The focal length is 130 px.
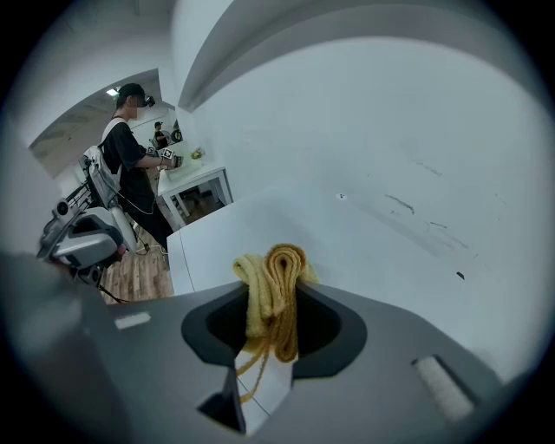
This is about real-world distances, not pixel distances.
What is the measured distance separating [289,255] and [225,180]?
124.2 cm

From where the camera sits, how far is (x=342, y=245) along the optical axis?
0.16 m

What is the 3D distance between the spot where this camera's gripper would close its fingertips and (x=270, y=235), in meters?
0.08

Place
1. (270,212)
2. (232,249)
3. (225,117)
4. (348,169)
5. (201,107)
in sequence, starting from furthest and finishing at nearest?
(201,107), (225,117), (348,169), (270,212), (232,249)

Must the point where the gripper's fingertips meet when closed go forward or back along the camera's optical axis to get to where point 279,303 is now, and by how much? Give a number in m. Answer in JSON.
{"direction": "back", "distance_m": 0.026}

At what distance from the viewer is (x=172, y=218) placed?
181.2 cm

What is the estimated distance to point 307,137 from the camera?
36.2 cm

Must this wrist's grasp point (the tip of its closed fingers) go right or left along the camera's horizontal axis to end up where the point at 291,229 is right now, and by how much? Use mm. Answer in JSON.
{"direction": "right", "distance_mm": 28}

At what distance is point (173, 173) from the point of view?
988mm

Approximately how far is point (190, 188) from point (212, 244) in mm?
2513

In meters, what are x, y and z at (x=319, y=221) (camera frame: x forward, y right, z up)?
(0.198, 0.065, -0.004)

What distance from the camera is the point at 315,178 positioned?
0.41 m

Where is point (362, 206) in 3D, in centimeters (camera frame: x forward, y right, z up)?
(32.4, 23.5, 3.3)

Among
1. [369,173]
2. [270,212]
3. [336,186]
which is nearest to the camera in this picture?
[270,212]

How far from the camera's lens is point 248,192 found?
35.23 inches

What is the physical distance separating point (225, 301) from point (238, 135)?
82.9 centimetres

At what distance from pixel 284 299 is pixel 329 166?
0.37 metres

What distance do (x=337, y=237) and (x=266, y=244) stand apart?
0.10 metres

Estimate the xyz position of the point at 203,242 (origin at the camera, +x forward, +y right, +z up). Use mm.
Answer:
(179, -111, -35)

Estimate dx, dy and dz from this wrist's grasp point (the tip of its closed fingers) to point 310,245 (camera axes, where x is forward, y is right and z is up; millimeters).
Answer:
(60, 49, 18)

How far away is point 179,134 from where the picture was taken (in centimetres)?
148.3

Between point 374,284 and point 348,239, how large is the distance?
6.7 centimetres

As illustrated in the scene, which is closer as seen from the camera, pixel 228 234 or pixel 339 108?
pixel 228 234

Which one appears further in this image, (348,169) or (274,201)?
(348,169)

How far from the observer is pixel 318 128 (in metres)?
0.32

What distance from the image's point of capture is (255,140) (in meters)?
0.57

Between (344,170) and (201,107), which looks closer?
(344,170)
